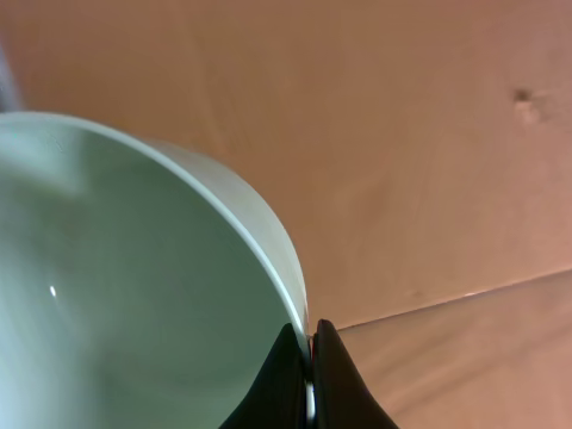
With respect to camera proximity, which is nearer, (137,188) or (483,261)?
(137,188)

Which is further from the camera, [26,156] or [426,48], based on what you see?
[426,48]

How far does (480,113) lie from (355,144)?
0.081 metres

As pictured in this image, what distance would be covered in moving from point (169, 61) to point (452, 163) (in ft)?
0.696

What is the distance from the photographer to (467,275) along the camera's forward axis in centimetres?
25.9

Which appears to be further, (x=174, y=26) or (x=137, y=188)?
(x=174, y=26)

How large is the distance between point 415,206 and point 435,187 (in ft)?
0.060

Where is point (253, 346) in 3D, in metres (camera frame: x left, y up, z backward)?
(0.012, -0.049, -0.145)

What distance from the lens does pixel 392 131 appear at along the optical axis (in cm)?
25.5

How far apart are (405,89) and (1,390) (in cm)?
25.1

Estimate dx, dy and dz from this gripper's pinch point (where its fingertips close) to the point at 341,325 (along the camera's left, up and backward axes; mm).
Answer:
(-38, -48, -192)

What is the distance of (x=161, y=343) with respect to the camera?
0.152 m

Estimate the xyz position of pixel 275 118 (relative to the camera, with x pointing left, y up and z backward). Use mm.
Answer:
(7, 67, -272)

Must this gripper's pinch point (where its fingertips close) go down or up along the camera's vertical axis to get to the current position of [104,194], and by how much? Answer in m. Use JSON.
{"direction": "up", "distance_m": 0.042}

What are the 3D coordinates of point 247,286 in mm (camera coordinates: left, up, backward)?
(14, -26, -143)

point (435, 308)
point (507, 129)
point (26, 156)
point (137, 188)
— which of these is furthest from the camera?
point (435, 308)

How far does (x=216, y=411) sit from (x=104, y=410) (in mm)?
40

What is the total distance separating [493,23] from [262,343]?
0.762 feet

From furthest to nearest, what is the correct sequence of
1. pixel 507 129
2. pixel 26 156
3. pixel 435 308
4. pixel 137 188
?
pixel 435 308 → pixel 507 129 → pixel 137 188 → pixel 26 156

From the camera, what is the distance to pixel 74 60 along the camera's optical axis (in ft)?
0.986

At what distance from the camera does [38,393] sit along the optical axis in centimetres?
13.4

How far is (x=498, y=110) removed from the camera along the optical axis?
9.38 inches

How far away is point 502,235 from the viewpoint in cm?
25.0

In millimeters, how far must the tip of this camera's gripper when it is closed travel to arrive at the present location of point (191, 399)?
71

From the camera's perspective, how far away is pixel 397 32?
24.5cm

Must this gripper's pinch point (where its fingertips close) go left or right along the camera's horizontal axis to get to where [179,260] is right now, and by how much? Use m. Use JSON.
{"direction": "left", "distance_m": 0.044}

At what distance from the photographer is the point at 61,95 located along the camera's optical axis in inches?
12.12
